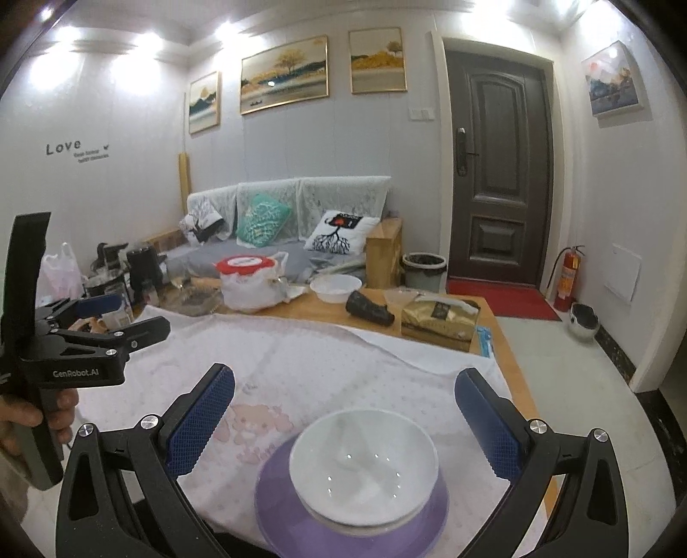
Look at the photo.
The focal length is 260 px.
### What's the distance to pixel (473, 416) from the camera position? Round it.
Approx. 0.09 meters.

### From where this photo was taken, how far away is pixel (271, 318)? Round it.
Approx. 0.62 meters.

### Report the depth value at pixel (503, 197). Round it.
Approx. 1.71 meters.

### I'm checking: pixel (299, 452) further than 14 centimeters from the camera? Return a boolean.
True

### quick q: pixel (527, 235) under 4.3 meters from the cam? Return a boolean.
True

